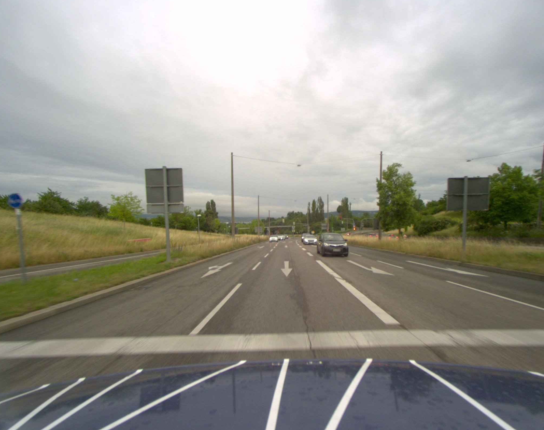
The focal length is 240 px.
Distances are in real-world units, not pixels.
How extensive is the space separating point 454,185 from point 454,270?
5078 mm

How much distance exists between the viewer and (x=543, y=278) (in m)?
7.68

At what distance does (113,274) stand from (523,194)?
45543 mm

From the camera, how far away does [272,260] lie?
14.9 m

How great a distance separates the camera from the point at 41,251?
13.2 metres

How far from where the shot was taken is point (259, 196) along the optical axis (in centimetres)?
6536

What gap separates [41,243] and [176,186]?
9995 mm

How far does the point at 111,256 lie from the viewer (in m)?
16.8

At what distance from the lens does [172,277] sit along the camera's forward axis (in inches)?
393

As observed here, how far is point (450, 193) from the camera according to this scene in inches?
505

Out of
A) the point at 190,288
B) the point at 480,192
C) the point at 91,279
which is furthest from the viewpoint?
the point at 480,192

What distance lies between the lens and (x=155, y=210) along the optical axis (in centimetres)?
1341

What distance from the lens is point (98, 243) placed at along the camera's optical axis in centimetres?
1842

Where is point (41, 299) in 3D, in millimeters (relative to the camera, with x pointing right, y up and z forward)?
(-5462, -2042, 6044)

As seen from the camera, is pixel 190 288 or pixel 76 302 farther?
pixel 190 288

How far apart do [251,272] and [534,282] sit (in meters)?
10.2

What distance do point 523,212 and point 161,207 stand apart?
44501mm

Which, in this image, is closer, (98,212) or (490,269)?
(490,269)

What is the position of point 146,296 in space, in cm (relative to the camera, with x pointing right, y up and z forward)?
(-353, -233, 700)

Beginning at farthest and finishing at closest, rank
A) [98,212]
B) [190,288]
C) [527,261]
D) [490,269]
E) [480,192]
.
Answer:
[98,212]
[480,192]
[527,261]
[490,269]
[190,288]

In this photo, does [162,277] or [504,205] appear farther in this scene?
[504,205]

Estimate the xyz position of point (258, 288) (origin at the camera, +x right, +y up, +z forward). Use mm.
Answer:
(-379, -2269, 7455)

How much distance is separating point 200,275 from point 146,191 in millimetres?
6146
